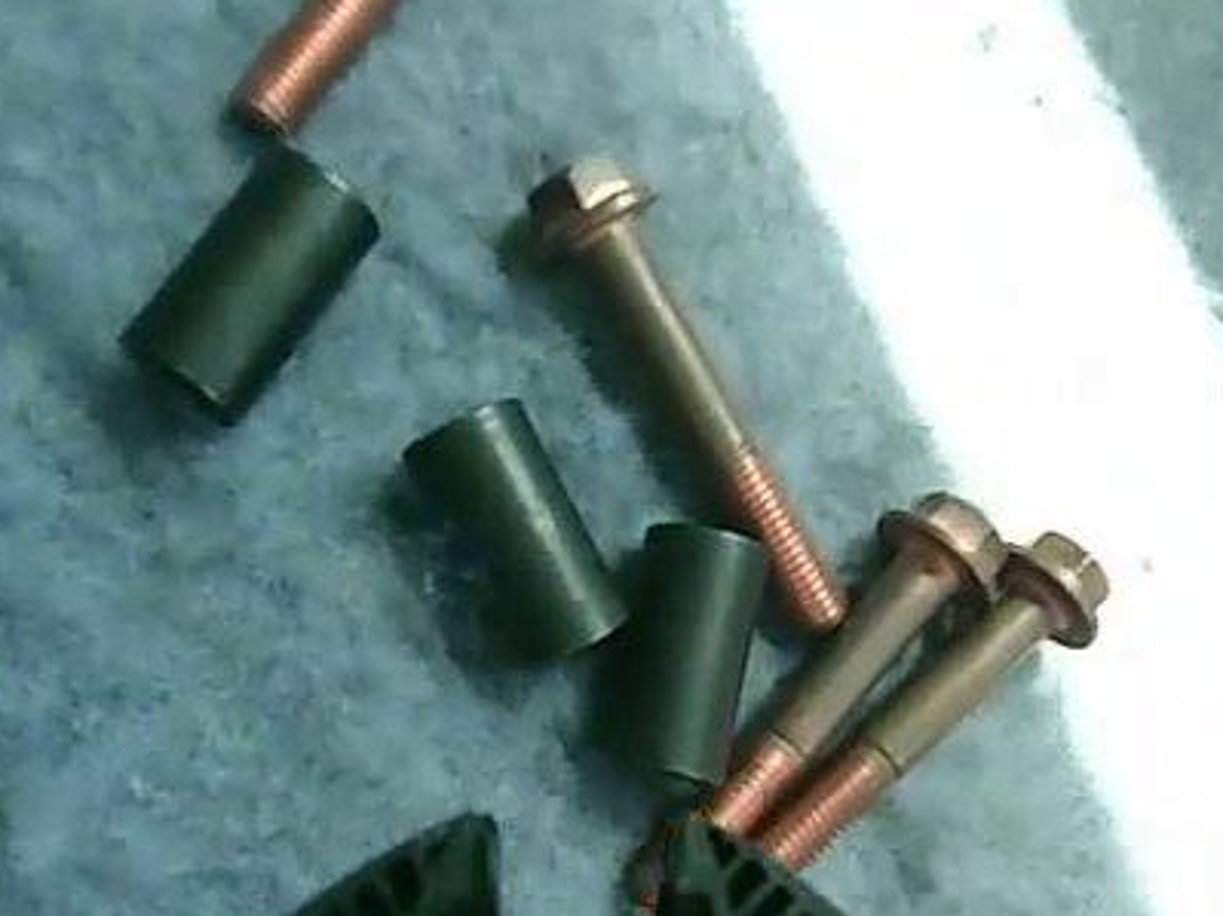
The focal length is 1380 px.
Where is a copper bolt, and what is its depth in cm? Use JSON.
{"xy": [1052, 583], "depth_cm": 20.2}
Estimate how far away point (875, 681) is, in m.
0.198
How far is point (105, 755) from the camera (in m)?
0.173
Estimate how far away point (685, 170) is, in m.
0.208
